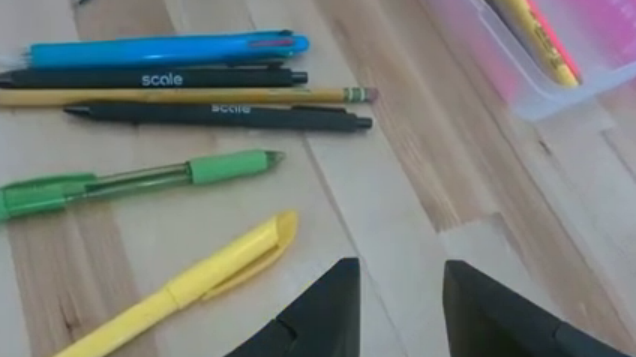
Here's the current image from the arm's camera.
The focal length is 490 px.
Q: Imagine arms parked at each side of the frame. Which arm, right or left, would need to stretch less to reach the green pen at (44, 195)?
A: Left.
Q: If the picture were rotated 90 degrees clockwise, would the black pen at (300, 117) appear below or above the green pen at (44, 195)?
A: Below.
